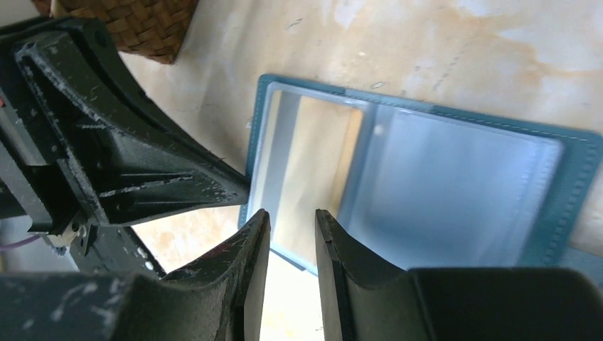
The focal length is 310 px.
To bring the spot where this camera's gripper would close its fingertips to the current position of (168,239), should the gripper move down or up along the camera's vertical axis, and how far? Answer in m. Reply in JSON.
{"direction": "down", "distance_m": 0.038}

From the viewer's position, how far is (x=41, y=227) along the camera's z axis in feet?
0.494

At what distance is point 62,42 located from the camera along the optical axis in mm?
127

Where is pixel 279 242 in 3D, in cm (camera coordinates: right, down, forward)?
(-1.3, 4.2, 18.4)

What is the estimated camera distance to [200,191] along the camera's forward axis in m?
0.181

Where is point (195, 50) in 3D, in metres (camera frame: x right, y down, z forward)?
(-0.076, -0.087, 0.218)

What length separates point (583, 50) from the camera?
4.09 inches

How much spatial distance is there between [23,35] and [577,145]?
0.216 meters

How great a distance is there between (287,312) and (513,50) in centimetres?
17.9

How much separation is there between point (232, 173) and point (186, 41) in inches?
4.38

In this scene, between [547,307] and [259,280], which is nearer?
[547,307]

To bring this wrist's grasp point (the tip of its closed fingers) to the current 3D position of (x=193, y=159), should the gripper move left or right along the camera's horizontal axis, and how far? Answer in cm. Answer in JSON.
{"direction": "left", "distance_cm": 5.5}

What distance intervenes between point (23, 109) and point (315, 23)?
0.447 ft

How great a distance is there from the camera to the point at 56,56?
0.123 metres

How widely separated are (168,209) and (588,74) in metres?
0.200

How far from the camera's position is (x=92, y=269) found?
34.9 centimetres

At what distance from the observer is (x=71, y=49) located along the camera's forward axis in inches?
5.12

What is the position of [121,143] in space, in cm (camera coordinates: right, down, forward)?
(-9.2, -1.5, 15.6)

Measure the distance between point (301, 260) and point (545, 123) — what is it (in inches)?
5.18

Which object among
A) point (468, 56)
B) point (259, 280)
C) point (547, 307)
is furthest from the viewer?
point (468, 56)

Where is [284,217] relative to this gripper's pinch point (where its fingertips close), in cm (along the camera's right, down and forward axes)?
(-0.6, 0.6, 2.9)

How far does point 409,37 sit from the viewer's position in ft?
0.445

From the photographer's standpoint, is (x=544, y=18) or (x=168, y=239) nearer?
(x=544, y=18)

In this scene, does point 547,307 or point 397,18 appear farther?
point 397,18

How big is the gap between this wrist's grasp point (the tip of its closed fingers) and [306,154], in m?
0.036

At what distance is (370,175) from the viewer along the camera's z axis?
153 mm

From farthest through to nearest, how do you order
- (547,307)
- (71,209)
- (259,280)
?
1. (71,209)
2. (259,280)
3. (547,307)
